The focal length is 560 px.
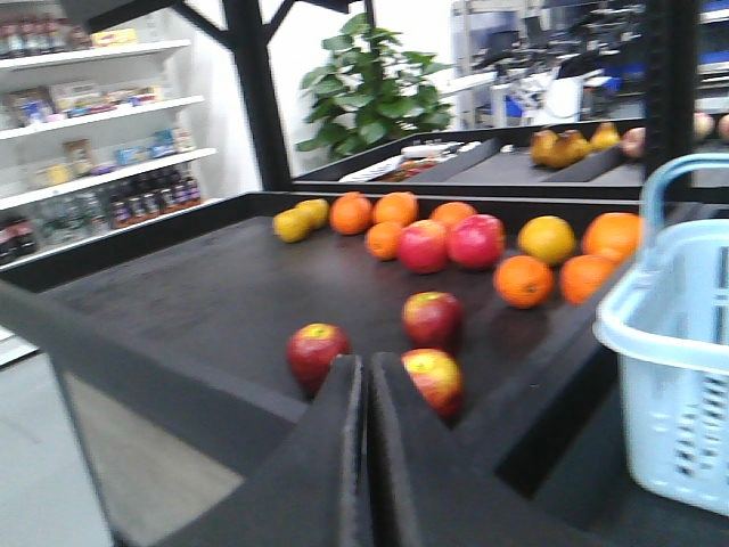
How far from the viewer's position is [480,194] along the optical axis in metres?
1.269

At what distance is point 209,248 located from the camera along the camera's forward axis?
138.9cm

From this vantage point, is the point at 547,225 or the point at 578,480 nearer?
the point at 578,480

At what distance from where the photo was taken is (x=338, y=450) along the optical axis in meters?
0.080

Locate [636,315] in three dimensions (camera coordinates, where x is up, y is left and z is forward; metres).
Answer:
(-0.046, -0.222, 0.458)

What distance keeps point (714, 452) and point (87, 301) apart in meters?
1.102

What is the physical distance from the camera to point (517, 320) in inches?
30.25

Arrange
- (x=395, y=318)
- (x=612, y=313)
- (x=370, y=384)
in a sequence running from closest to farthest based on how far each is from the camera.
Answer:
(x=370, y=384) → (x=612, y=313) → (x=395, y=318)

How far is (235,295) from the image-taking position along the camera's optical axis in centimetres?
104.6

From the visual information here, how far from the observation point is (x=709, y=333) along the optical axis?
0.598 metres

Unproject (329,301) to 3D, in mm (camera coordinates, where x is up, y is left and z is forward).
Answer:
(-74, 53, 948)

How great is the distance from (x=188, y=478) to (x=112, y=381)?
227mm

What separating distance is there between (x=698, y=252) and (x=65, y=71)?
324.9cm

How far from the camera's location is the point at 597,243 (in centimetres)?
83.5

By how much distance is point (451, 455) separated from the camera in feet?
0.263

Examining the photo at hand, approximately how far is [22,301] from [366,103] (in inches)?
89.73

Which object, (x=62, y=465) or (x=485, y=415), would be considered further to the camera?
(x=62, y=465)

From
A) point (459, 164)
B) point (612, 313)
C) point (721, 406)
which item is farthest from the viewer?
point (459, 164)

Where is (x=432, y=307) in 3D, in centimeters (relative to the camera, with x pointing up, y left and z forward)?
(-5.9, -8.6, 67.6)

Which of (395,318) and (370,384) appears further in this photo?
(395,318)

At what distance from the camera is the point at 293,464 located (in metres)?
0.076

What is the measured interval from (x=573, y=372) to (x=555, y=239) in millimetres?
418

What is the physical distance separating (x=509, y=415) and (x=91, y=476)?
4.034 feet
